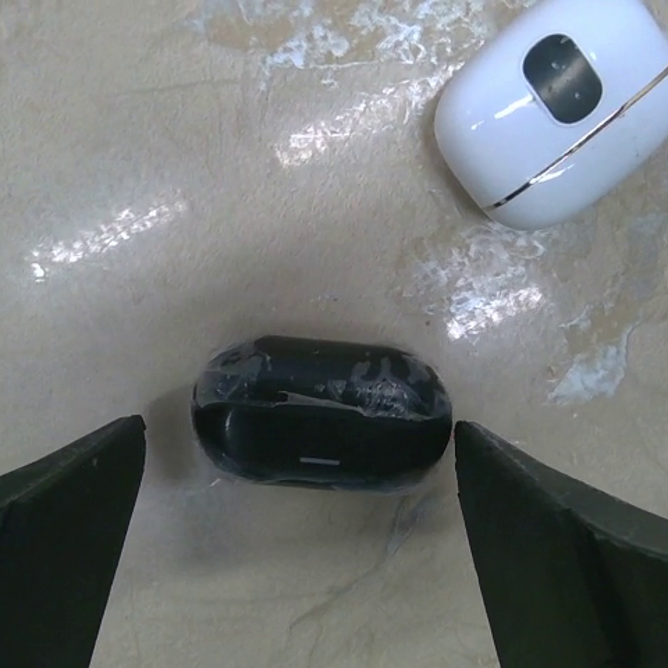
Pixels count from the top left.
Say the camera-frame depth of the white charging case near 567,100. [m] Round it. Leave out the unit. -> 0.12
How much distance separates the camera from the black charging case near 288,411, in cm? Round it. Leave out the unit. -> 13
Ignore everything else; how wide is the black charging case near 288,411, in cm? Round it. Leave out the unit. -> 4
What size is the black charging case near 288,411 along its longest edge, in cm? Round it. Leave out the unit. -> 7
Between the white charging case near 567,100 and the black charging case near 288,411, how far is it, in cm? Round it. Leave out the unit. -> 9
